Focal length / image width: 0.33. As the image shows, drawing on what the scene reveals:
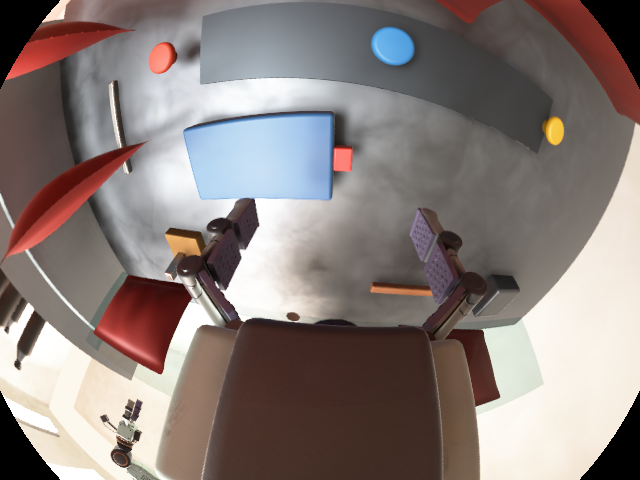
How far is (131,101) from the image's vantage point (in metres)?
0.162

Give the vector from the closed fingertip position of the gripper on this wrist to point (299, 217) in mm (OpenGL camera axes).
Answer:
(-37, 12, -131)

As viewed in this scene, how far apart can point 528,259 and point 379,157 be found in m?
0.382

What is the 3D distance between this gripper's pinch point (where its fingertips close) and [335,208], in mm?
120

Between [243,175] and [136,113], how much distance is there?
20.0 centimetres

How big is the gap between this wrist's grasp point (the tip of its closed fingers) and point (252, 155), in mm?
114

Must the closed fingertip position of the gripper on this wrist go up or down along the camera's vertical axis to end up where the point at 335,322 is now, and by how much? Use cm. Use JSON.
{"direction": "down", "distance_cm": 3.0}

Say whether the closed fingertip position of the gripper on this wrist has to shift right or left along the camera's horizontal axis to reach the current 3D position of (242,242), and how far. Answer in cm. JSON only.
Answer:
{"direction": "left", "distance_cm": 5.7}

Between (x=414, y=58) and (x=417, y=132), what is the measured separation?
0.079 metres

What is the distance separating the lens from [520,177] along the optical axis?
0.624ft

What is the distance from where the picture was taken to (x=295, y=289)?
0.369 meters

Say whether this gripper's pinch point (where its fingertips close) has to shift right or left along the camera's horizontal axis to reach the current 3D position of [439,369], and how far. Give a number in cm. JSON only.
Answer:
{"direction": "right", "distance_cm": 1.9}

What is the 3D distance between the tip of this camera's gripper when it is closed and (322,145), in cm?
8.2

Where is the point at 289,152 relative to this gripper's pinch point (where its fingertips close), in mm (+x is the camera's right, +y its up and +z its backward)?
(-39, 66, -49)

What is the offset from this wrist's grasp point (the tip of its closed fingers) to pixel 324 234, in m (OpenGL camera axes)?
(-0.004, -0.009, -0.145)

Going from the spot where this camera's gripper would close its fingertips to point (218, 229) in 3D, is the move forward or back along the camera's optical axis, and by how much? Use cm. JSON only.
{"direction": "back", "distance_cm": 3.3}

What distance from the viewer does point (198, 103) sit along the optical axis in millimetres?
177

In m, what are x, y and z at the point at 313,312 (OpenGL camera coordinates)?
(-0.013, -0.147, -0.415)

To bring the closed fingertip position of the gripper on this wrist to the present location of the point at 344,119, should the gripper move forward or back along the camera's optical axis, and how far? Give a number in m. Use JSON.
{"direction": "forward", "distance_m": 0.049}

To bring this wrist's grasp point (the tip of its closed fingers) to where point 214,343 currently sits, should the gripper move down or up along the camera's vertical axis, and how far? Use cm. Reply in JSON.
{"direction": "down", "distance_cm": 4.3}
